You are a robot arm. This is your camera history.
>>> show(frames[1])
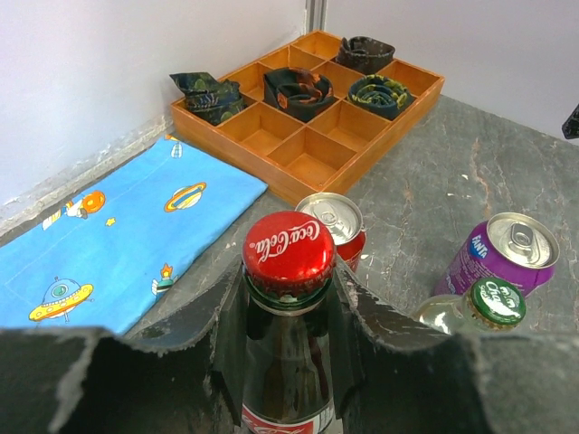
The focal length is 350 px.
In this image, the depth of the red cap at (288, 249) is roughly four inches.
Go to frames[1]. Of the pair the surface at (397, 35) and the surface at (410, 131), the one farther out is the surface at (397, 35).
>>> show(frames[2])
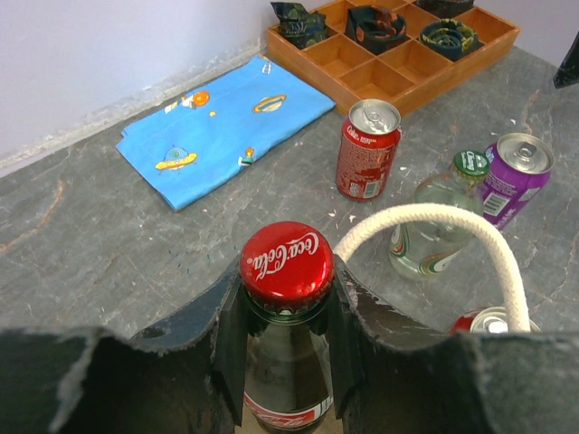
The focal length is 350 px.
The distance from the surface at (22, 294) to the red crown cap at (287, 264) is seventeen inches.
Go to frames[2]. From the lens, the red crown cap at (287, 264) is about four inches away.
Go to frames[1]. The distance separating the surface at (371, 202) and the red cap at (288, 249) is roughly fourteen inches.
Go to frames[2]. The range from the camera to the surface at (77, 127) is twenty inches.
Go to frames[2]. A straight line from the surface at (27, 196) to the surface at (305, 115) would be fifteen inches long.
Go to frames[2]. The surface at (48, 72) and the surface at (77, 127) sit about three inches from each other.
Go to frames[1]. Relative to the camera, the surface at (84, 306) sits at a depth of thirteen inches.
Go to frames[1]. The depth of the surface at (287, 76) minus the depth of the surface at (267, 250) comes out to sixteen inches.
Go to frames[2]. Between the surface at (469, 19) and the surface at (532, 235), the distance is seventeen inches.
